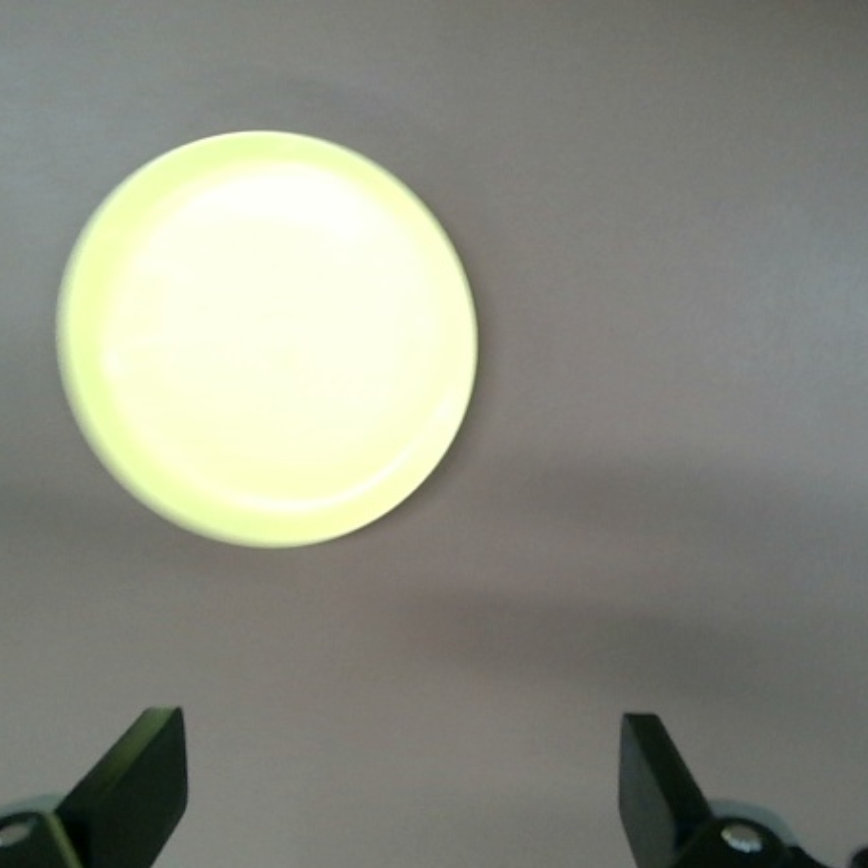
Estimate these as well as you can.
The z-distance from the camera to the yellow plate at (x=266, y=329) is 346 mm.
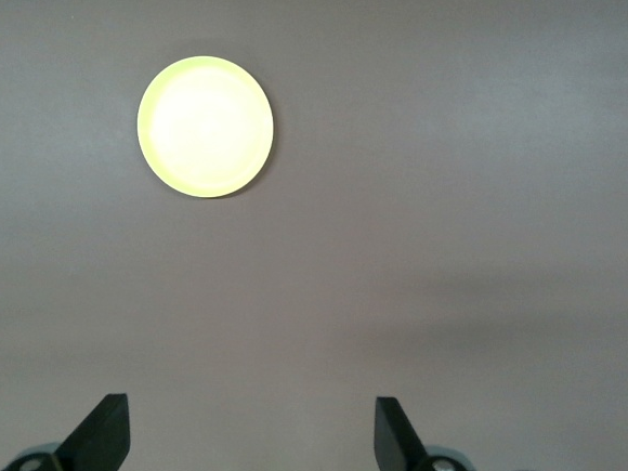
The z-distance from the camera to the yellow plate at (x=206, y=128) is 579 mm.
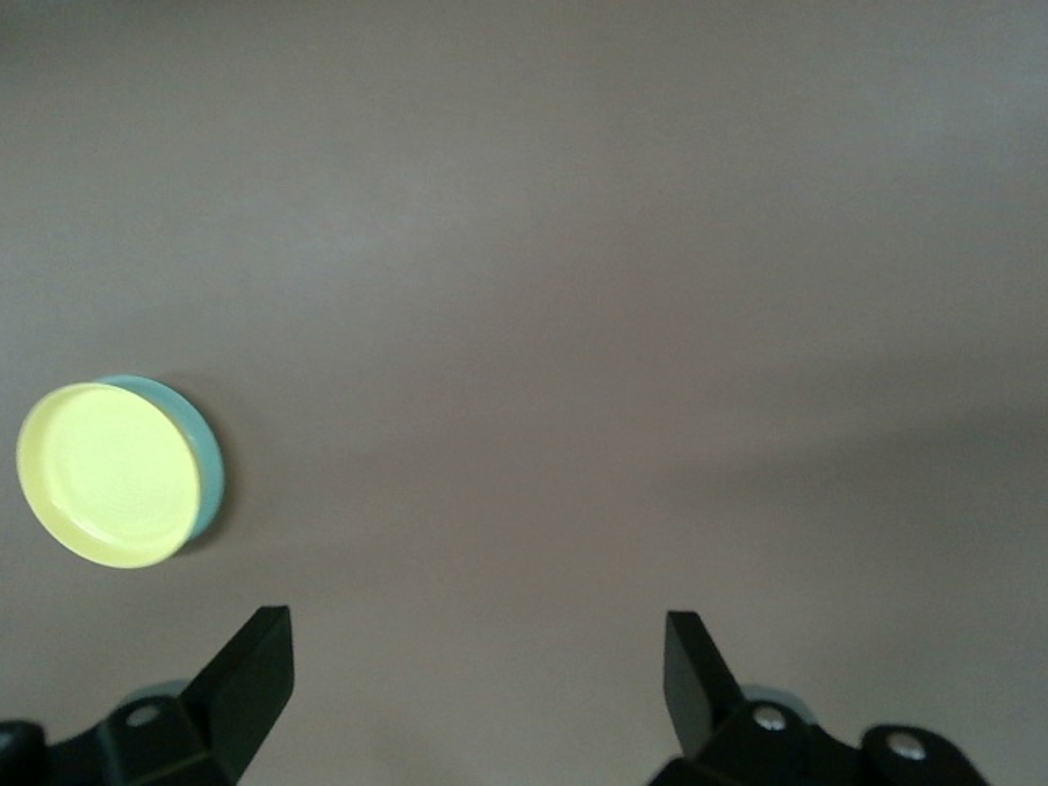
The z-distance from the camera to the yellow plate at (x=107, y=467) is 623 mm.
